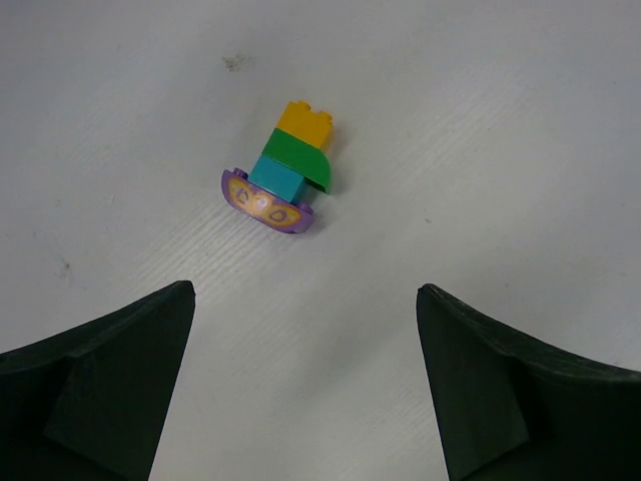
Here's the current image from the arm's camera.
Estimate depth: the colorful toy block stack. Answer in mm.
Approximately 244 mm.
